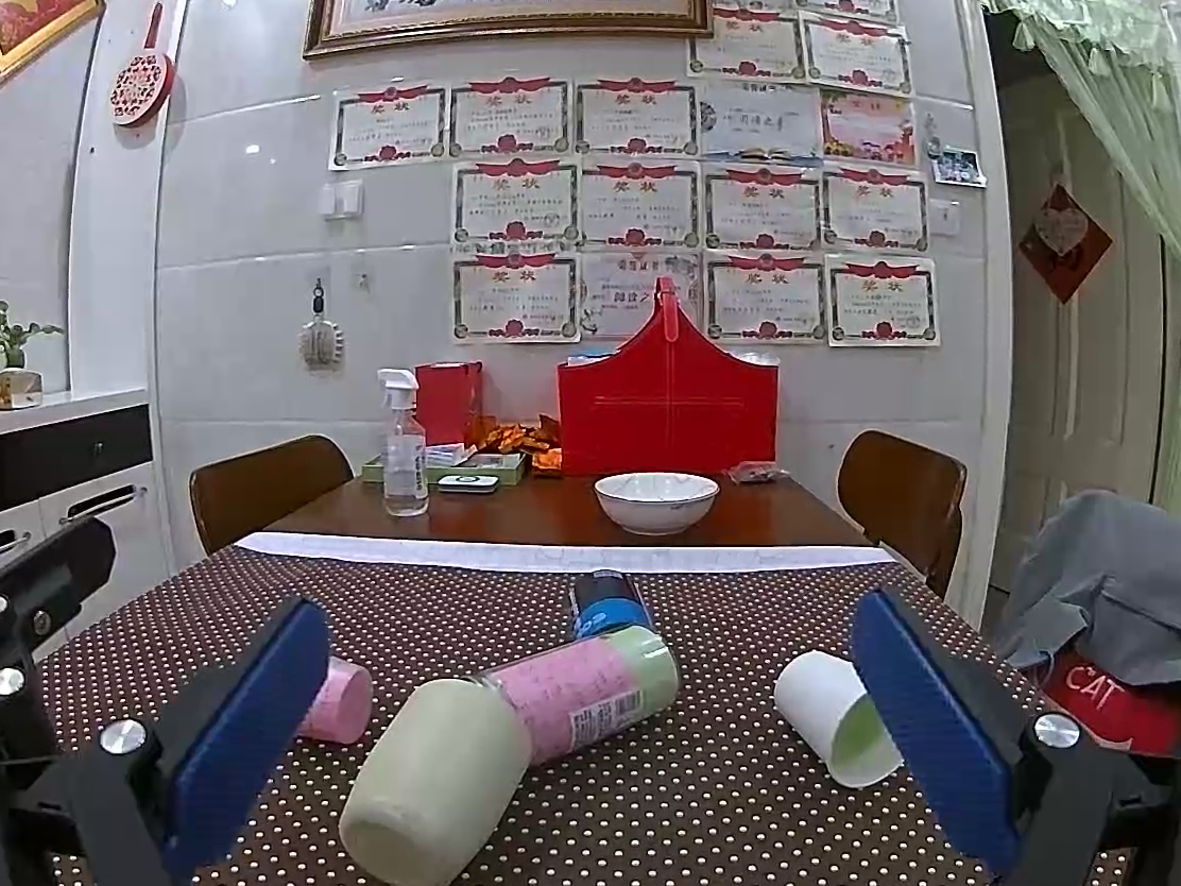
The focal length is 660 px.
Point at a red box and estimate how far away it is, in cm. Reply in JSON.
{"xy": [667, 404], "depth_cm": 119.3}
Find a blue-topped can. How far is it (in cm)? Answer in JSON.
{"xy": [609, 600], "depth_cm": 48.3}
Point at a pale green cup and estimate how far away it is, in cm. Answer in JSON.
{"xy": [433, 783], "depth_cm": 26.2}
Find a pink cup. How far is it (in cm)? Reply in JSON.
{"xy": [338, 701], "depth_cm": 35.9}
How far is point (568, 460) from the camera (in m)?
1.232
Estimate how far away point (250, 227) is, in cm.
138.6
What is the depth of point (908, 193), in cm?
132.6
